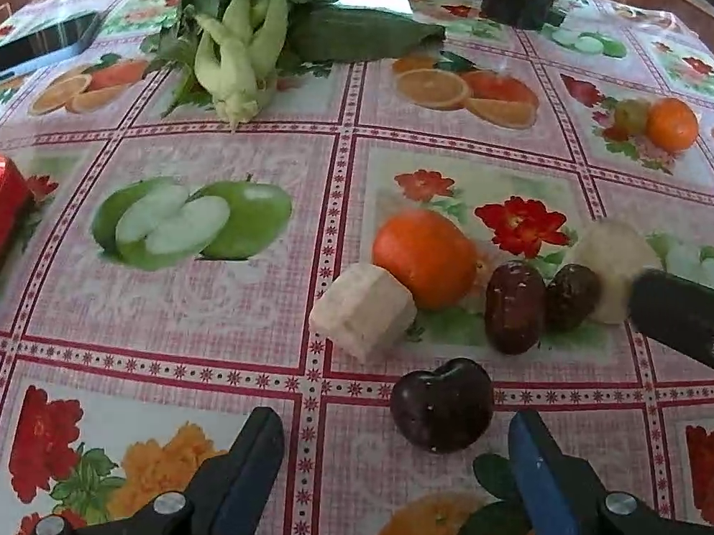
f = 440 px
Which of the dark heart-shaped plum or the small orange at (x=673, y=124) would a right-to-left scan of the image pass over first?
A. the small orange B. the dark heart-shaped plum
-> A.
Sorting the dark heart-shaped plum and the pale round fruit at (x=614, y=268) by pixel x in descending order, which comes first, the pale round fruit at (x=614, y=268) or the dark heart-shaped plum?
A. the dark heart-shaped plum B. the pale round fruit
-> B.
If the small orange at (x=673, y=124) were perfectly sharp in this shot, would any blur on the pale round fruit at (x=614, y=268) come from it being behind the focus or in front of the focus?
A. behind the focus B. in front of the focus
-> B.
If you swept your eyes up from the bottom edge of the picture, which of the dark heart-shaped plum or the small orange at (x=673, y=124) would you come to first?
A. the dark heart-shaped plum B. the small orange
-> A.
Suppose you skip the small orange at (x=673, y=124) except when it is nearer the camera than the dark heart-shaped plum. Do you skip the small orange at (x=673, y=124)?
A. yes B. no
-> A.
